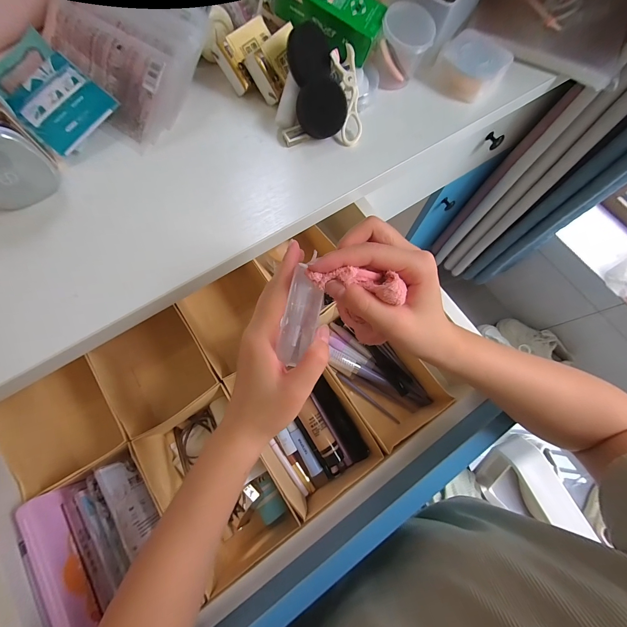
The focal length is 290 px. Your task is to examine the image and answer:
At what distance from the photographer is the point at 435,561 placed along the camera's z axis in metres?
0.242

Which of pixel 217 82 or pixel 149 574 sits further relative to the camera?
pixel 217 82

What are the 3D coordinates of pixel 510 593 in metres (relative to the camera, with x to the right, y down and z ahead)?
(0.125, 0.177, 0.186)

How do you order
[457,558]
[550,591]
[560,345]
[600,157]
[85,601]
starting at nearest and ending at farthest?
1. [550,591]
2. [457,558]
3. [85,601]
4. [600,157]
5. [560,345]

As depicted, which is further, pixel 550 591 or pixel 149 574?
pixel 149 574

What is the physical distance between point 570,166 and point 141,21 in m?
0.752

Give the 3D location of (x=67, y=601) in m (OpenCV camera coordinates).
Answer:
(-0.223, 0.261, 0.266)

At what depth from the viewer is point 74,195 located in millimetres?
331

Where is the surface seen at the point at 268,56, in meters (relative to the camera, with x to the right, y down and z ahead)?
(-0.053, -0.301, 0.344)

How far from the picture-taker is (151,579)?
0.687 ft

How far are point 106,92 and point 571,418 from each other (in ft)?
1.916

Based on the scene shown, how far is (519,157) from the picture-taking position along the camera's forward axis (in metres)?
0.619

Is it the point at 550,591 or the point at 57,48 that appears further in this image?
the point at 57,48

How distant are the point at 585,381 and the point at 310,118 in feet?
1.255

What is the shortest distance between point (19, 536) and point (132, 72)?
19.56 inches

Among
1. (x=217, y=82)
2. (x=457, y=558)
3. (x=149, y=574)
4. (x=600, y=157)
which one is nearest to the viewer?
(x=149, y=574)

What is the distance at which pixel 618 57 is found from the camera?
408 mm

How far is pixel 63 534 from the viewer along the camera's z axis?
296 mm

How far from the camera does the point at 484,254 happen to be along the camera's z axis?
2.957 feet

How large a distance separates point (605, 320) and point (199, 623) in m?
1.147

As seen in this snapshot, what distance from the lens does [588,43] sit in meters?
0.407

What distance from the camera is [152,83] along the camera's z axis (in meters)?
0.330

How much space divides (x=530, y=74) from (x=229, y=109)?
42.0 centimetres
